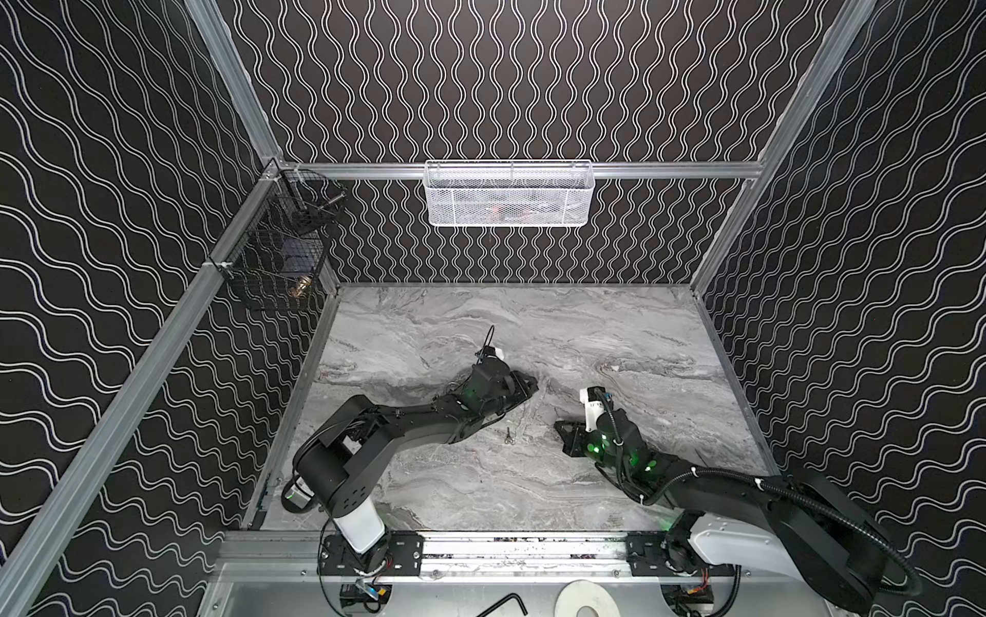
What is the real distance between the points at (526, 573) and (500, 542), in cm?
7.4
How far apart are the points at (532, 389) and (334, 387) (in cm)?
52.6
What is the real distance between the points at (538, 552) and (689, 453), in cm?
41.5
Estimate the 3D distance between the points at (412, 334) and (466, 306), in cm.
18.7
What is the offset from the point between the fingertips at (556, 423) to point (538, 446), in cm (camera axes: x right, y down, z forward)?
-3.5, 6.3, 3.7
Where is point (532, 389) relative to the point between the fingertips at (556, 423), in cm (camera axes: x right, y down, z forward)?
-5.6, -8.1, -2.0
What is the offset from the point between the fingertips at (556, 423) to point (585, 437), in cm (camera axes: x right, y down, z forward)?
4.2, 0.3, -9.9
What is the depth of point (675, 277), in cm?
124.7
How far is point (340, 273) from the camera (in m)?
1.24
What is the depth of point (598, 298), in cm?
119.8
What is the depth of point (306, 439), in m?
0.91
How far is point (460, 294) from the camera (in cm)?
120.3
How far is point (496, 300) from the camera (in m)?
1.19
